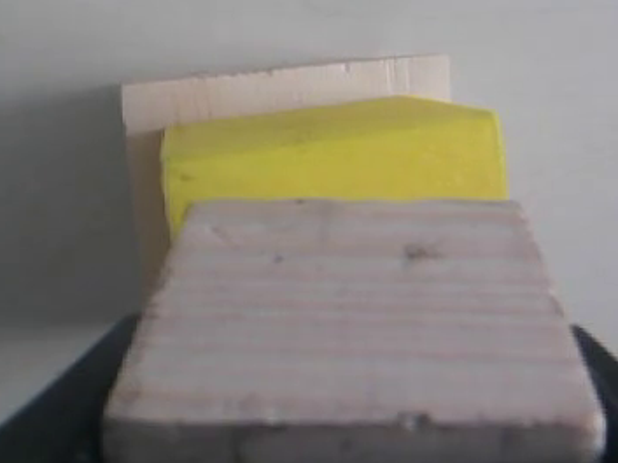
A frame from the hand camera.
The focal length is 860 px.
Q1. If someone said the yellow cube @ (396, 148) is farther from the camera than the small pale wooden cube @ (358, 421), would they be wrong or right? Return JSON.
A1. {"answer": "right"}

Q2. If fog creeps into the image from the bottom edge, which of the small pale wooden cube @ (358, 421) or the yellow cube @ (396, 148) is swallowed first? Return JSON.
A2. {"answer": "the small pale wooden cube"}

